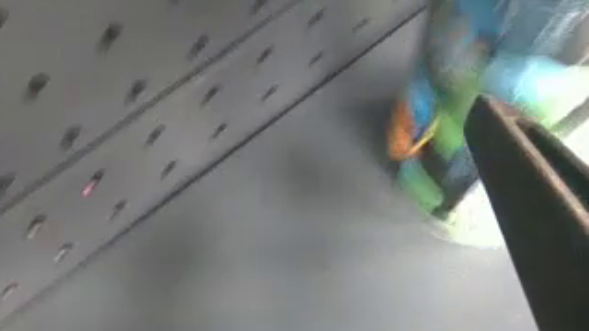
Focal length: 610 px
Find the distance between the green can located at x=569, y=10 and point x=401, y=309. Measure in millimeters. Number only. 108
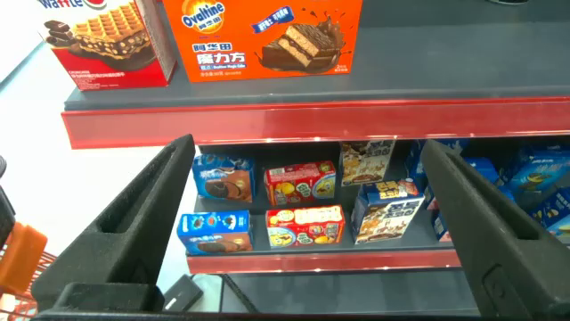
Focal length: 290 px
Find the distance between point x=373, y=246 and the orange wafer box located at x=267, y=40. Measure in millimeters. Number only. 473
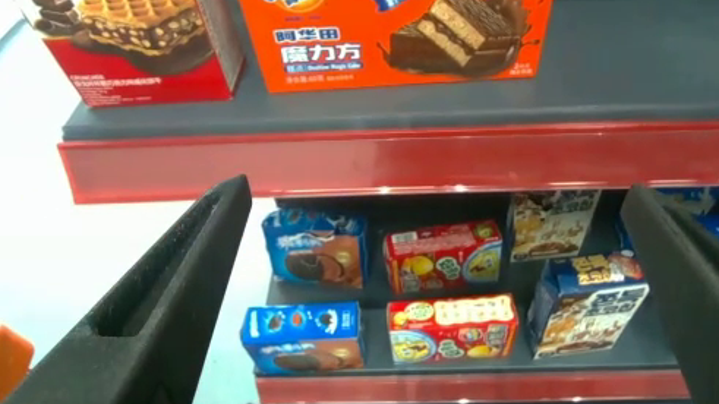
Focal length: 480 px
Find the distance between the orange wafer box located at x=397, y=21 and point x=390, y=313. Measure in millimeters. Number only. 365
